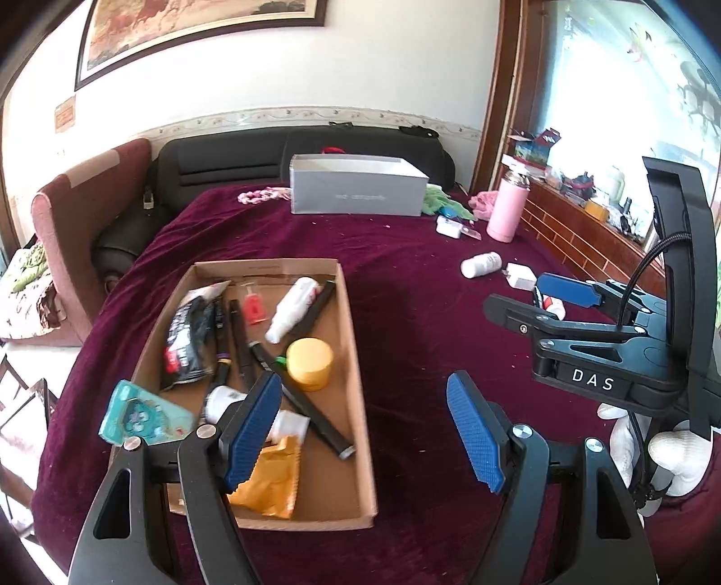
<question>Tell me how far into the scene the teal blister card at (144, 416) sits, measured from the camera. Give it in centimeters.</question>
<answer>About 14.9cm.</answer>
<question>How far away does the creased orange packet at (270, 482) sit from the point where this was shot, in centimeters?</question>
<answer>About 14.9cm.</answer>
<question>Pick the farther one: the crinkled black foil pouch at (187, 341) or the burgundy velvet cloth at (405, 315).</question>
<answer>The burgundy velvet cloth.</answer>
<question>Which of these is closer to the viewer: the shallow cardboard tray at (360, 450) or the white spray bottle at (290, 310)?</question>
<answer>The shallow cardboard tray.</answer>
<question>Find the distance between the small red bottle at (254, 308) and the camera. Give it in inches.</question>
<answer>About 11.7in.</answer>
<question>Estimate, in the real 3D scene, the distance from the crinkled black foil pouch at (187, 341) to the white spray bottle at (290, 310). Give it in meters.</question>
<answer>About 0.113m.</answer>
